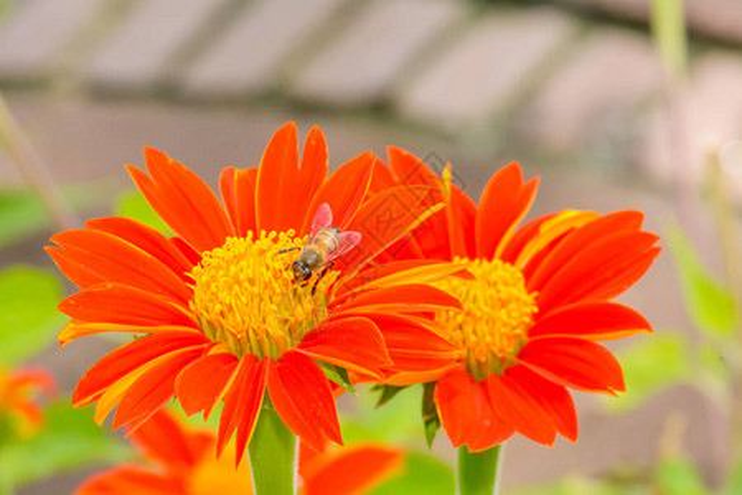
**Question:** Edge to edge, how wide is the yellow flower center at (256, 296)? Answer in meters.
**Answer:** around 0.025 m

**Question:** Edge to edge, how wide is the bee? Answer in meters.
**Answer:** around 0.006 m

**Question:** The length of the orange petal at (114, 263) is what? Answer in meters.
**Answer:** around 0.026 m

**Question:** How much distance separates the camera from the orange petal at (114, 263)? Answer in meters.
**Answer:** around 0.286 m

